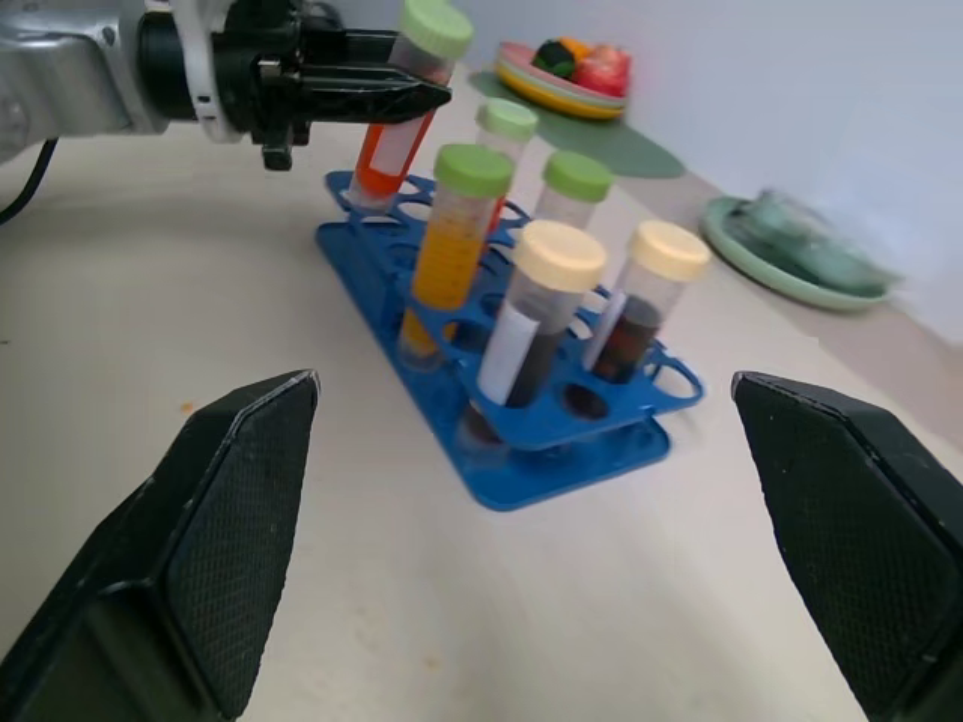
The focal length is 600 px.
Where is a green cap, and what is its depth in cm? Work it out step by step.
Position in the image: (574, 173)
Opposite edges: (548, 162), (607, 191)
Apparent span = √((607 - 548)² + (191 - 162)²) = 66 px
Physical span ≈ 3.4 cm
Distance = focal length × physical span / apparent span = 600 × 3.4 / 66 = 30.9 cm
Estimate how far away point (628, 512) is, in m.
0.289
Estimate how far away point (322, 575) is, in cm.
21.9
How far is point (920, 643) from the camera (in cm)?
6.0
